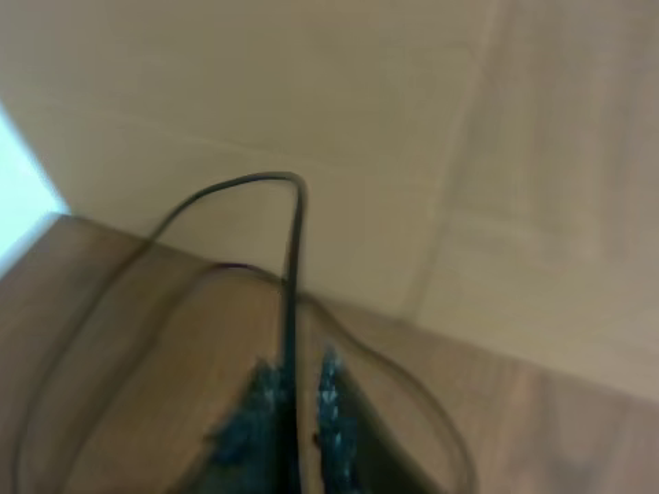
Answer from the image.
Input: Distance from camera to point (467,239): does it exceed 28 in?
Output: Nope
Input: Distance from camera to point (409,32): does it exceed 4.1 in?
Output: Yep
Input: Distance from camera to point (139,456): does it exceed 10 in?
Output: Yep
Input: Distance from camera to point (461,449): does it exceed 31 in?
Output: Nope
